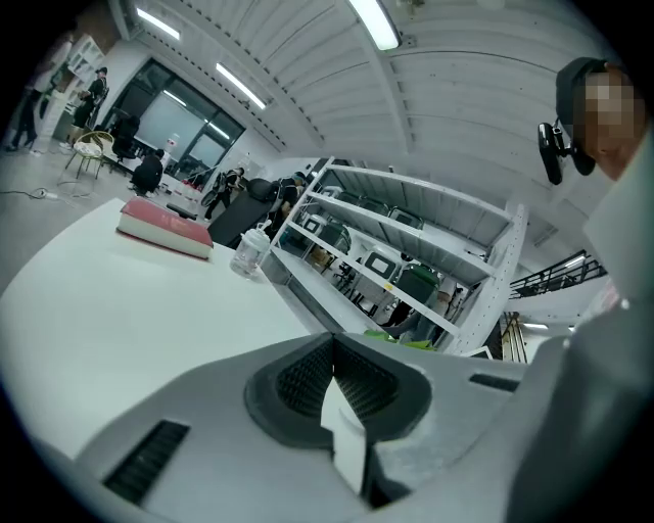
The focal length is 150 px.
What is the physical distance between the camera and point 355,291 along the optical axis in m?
2.988

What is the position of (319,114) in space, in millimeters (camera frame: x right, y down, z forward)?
(-163, -2486, 2086)

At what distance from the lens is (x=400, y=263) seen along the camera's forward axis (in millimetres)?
1105

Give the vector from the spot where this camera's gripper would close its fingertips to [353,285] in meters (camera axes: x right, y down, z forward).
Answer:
(0.454, 0.466, 2.769)

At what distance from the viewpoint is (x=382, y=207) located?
1276 millimetres

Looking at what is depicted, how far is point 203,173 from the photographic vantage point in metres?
2.975

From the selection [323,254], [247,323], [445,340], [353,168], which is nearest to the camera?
[247,323]

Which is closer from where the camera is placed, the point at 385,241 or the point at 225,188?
the point at 385,241

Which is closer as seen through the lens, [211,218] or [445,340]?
[445,340]

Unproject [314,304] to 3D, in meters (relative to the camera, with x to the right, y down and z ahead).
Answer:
(-0.187, 0.602, 1.929)

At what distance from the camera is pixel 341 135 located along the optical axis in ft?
7.711

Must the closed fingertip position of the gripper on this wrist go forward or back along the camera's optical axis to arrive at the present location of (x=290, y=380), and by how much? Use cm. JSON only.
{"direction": "back", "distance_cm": 4.1}

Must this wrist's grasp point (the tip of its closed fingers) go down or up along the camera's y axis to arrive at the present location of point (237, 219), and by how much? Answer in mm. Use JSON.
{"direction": "up", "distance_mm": 306}

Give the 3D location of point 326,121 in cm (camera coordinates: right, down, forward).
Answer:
(-4.0, -240.5, 216.2)

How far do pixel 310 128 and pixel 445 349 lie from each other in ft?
12.529

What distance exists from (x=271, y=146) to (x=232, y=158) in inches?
49.33

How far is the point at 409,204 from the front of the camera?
4.644 feet

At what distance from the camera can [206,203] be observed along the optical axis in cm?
283.7

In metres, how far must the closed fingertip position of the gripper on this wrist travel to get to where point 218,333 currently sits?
0.237

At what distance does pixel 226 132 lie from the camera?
288.0 cm

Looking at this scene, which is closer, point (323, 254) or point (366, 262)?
point (366, 262)

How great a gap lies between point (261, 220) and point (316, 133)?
2.887 m

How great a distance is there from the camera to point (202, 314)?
22.7 centimetres

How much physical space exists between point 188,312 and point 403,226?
1.159 m

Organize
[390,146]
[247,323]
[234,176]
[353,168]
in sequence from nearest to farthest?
1. [247,323]
2. [353,168]
3. [390,146]
4. [234,176]

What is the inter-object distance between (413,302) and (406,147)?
76.42 inches

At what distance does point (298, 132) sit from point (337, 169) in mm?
2384
